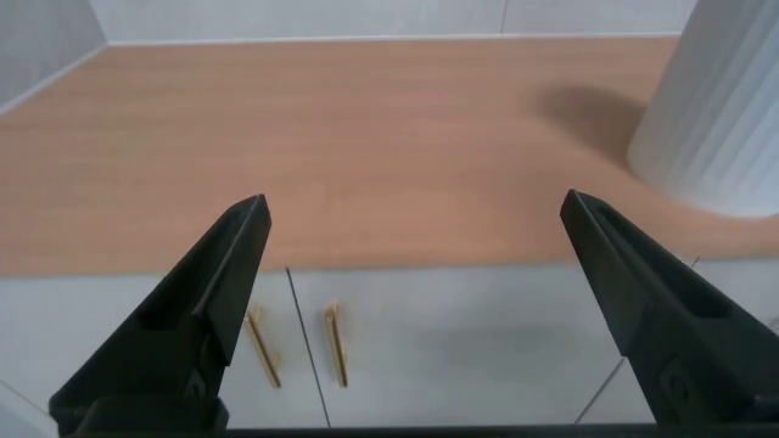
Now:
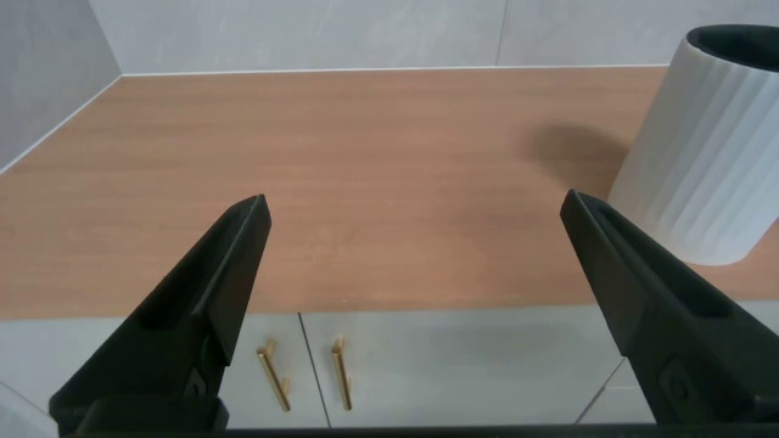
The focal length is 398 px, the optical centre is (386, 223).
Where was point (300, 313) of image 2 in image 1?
[288, 268]
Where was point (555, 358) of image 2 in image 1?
[570, 328]
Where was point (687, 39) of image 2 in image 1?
out of view
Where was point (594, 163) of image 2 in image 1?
[609, 122]
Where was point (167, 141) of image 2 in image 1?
[151, 103]
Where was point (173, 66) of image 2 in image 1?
[162, 34]
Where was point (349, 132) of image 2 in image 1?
[346, 93]
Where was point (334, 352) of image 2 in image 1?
[327, 316]
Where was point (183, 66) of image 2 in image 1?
[172, 34]
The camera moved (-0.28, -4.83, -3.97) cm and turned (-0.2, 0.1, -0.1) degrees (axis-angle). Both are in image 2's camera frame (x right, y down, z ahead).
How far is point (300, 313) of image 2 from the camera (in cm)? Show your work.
Match in image 1: (288, 268)
Lens distortion: small
With the camera's turn undone = (288, 268) rotated by (0.2, -0.1, 0.1) degrees = (287, 266)
Parallax in y = 266 - 313 = -47 px
Pixels from centre = 266 - 223 = 43 px
Depth = (focal length * move down - pixels from centre * move ahead) / parallax = (398 * (-4.83) - 43 * (-3.97)) / (-47) = (-1922.34 - (-170.71)) / (-47) = -1751.63 / (-47) = 37.3 cm
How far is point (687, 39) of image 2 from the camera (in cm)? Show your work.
Match in image 1: out of view, so can't triangulate
Depth by eye: about 34.4 cm
